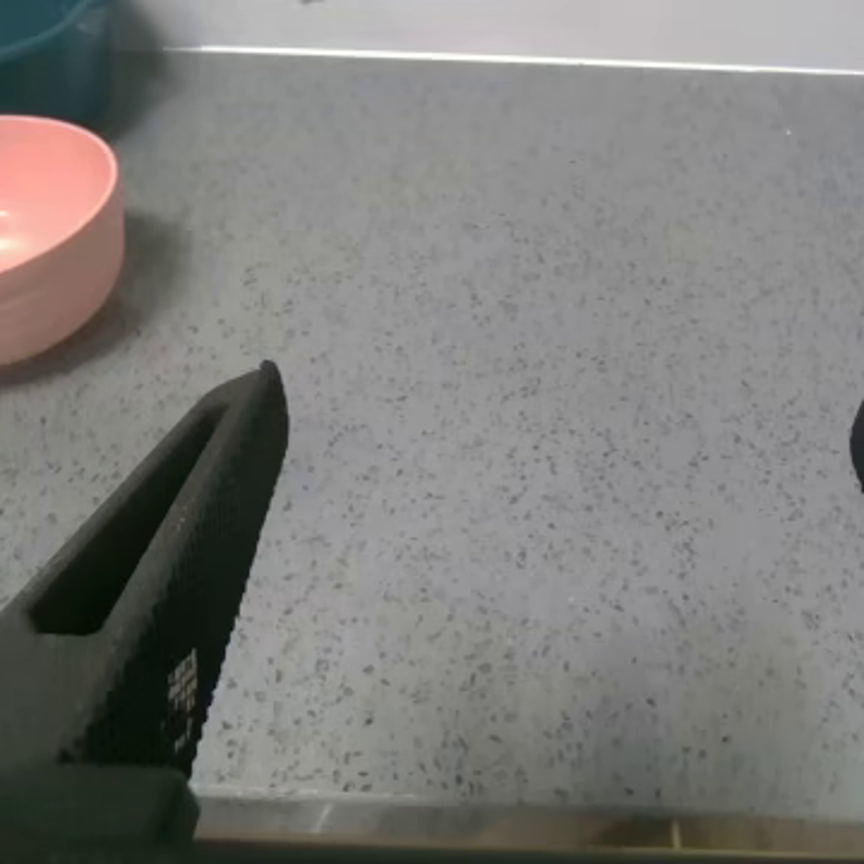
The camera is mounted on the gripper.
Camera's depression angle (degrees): 46
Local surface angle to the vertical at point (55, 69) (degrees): 23
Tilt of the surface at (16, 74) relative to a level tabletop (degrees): 68
